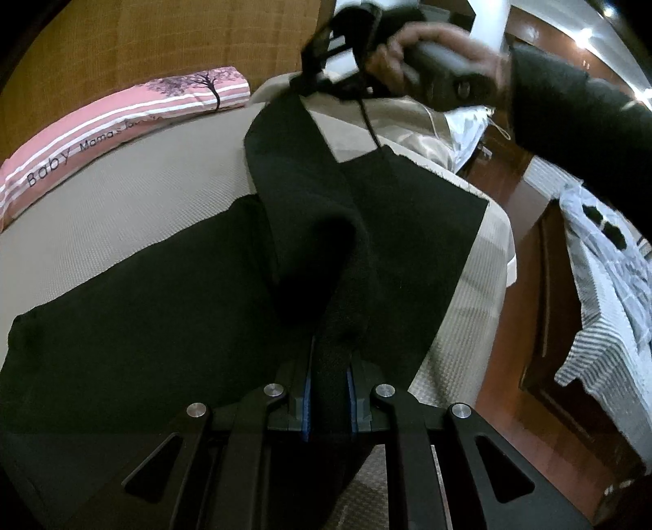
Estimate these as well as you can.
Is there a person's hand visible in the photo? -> Yes, a hand is visible near the top right, holding a black device.
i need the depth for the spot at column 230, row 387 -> ~11.8 centimeters.
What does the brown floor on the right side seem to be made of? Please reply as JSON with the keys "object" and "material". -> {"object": "floor", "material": "wood or wood-look planks"}
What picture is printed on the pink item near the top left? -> It has a dark, bare-looking tree printed on it.
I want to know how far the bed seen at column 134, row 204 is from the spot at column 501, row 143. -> ~435.8 centimeters.
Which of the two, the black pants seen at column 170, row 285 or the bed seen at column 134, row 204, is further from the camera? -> The bed.
